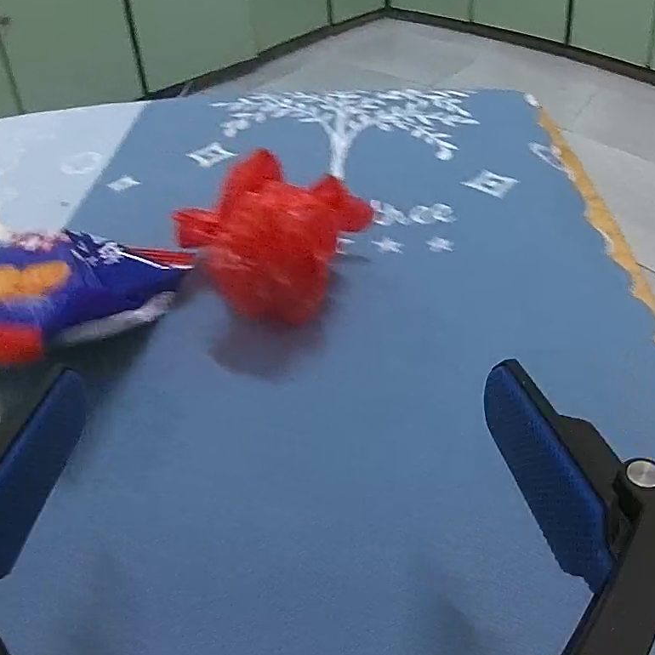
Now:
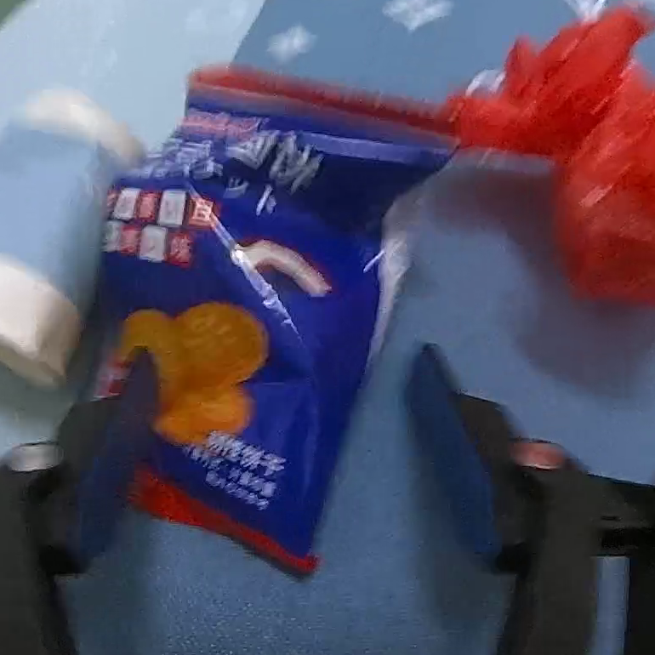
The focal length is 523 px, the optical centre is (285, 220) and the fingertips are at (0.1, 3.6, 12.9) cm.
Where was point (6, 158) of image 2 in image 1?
out of view
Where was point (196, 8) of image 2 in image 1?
[72, 156]
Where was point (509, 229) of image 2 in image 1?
[217, 286]
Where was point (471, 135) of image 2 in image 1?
[191, 233]
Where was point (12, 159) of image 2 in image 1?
out of view
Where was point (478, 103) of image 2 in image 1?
[192, 217]
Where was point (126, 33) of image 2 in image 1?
[22, 174]
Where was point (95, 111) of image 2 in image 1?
out of view
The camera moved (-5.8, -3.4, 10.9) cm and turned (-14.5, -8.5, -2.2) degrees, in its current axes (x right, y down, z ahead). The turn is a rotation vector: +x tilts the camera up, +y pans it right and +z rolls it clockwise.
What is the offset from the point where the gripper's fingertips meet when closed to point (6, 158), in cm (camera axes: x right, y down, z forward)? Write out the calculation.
Match in image 1: out of view, so can't triangulate
Depth by eye ≈ 13.6 cm
Right of the camera ≈ -8.1 cm
Down from the camera ≈ -1.8 cm
Offset = (right, down, depth) - fingertips = (-8.1, -1.8, 13.6) - (0.1, 3.6, 12.9) = (-8.2, -5.4, 0.7) cm
If I closed now, would that point be between the fingertips? no
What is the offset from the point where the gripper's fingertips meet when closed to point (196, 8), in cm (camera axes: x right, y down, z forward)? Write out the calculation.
Match in image 1: (72, 156)
Lens distortion: too large to triangulate
Depth by eye ≈ 27.0 cm
Right of the camera ≈ -4.9 cm
Down from the camera ≈ -11.7 cm
Offset = (right, down, depth) - fingertips = (-4.9, -11.7, 27.0) - (0.1, 3.6, 12.9) = (-5.0, -15.3, 14.1) cm
If I closed now, would that point be between the fingertips? no
